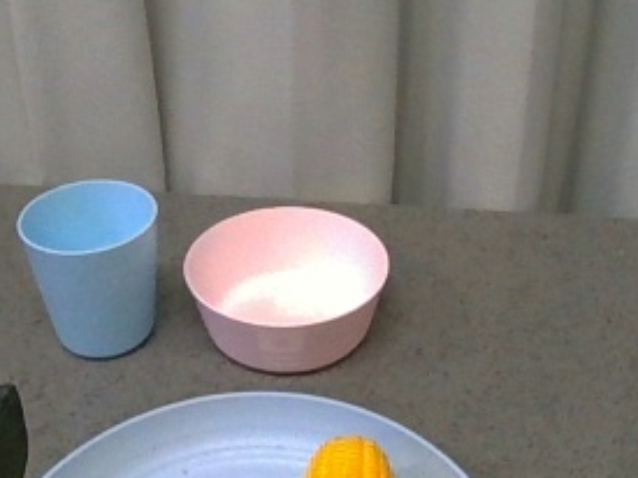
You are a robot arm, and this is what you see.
**Question:** How much further away from here is the point at x=611, y=8 than the point at x=49, y=379?
[A] 6.8 inches
[B] 10.8 inches
[C] 17.3 inches
[D] 4.3 inches
**Answer:** D

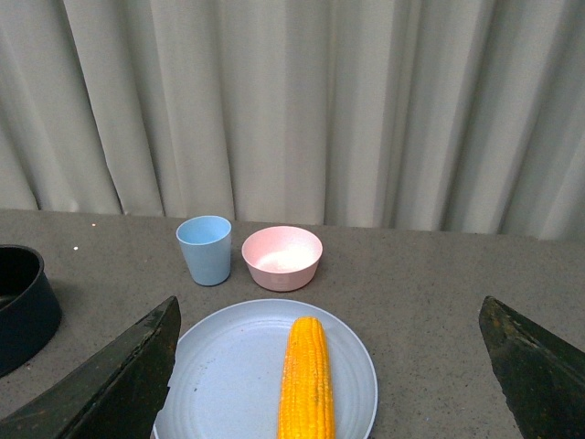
**Question:** How much further away from here is the point at x=310, y=169 than the point at x=323, y=396?
[A] 17.9 inches
[B] 5.6 inches
[C] 12.1 inches
[D] 8.3 inches
**Answer:** C

